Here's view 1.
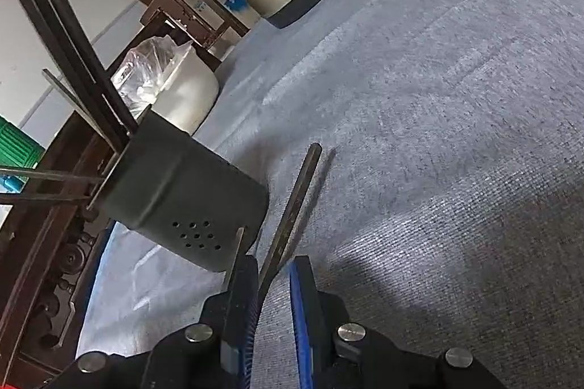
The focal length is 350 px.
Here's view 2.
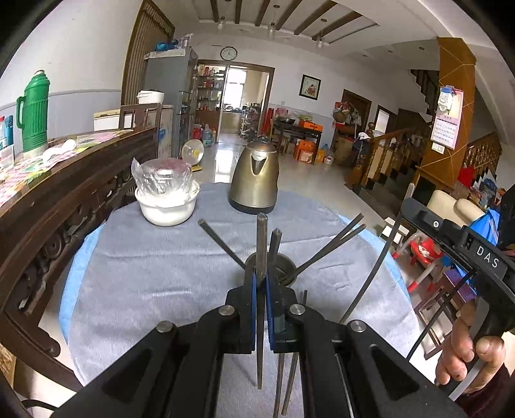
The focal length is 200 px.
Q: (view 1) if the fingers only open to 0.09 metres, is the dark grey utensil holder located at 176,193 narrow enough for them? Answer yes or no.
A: yes
